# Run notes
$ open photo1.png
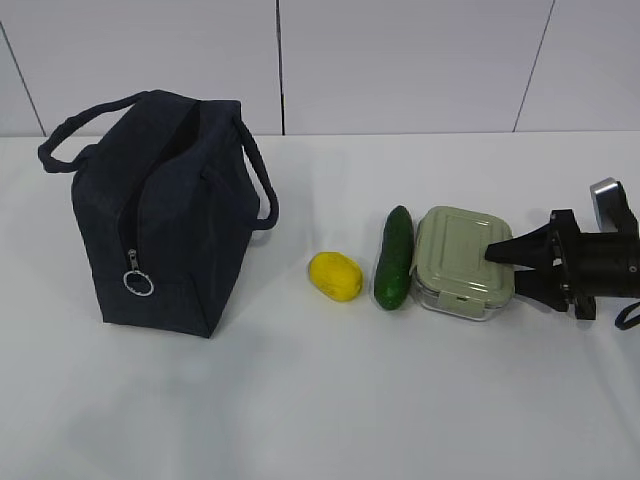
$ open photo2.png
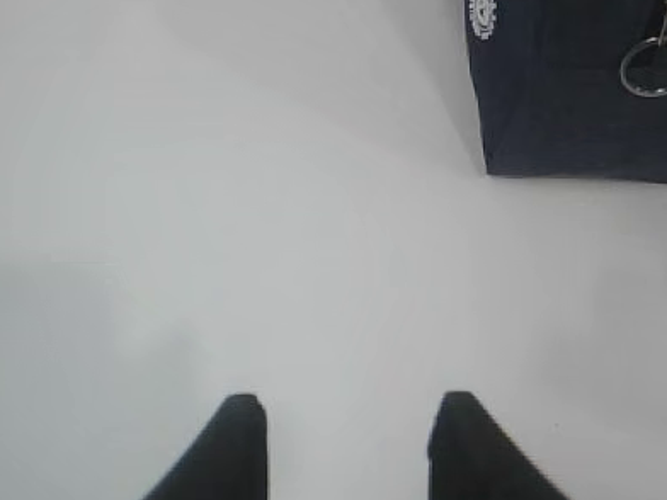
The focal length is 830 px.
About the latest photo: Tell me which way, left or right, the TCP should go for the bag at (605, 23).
Easy: right.

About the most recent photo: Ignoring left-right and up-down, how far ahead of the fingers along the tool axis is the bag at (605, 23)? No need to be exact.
I'd say 28 cm.

